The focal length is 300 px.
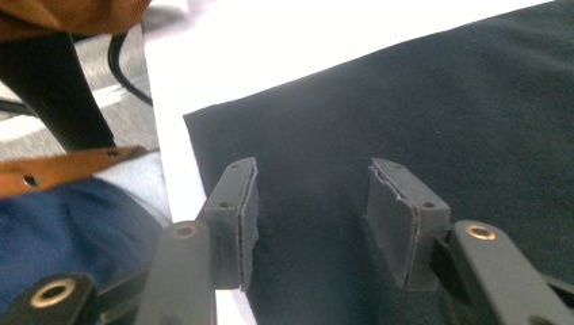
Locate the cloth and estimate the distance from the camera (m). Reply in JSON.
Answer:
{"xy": [435, 102], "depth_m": 0.176}

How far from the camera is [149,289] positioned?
52 millimetres

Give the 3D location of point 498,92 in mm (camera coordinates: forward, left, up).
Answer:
(178, -129, 42)

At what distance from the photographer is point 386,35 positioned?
8.76 inches

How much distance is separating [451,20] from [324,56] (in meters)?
0.106

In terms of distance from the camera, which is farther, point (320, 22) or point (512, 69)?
point (320, 22)

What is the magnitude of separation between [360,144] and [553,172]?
0.098 meters

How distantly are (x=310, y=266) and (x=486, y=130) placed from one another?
0.411 ft

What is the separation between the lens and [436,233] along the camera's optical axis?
0.071 meters

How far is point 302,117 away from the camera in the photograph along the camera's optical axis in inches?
7.14

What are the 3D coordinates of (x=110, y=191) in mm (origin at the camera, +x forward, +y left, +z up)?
(277, 167, -29)

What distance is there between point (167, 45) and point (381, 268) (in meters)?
0.224

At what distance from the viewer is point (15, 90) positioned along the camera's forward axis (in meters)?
0.330

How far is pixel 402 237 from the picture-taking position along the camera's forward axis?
0.077 meters

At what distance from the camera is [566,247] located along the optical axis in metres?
0.127

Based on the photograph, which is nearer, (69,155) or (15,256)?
(15,256)

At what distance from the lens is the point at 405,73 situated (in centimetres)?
19.0

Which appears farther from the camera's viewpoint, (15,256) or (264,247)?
(15,256)
